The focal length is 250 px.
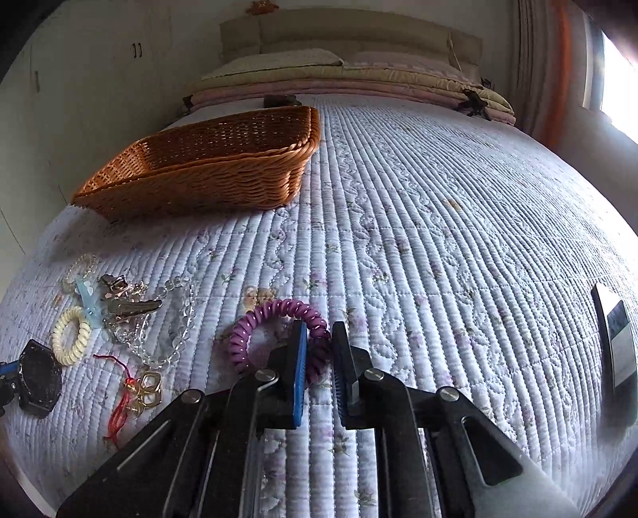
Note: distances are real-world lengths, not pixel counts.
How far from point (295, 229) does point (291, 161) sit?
57 millimetres

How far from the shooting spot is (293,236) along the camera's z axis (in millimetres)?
191

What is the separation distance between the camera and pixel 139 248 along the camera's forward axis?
0.190 meters

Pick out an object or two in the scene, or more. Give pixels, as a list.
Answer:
- purple spiral hair tie [275,334]
- red cord charm [135,392]
- dark phone-like slab [616,354]
- clear bead chain [167,326]

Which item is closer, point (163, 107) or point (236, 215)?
point (236, 215)

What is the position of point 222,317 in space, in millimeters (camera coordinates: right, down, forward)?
(-59, 32, 140)

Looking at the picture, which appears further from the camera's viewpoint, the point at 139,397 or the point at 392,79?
the point at 392,79

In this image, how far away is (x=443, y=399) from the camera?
6.2 cm

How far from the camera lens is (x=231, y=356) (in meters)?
0.119

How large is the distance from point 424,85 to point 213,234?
1.241 metres

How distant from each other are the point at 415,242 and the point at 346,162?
162mm

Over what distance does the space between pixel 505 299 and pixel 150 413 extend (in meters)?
0.244

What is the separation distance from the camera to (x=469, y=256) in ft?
0.565

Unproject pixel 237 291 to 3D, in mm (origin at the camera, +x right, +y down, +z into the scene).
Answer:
(-53, 17, 154)

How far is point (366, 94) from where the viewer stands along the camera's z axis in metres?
0.922

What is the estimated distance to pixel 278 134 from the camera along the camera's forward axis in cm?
29.3

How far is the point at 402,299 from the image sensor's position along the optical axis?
0.148 meters

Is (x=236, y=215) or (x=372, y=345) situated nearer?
(x=372, y=345)
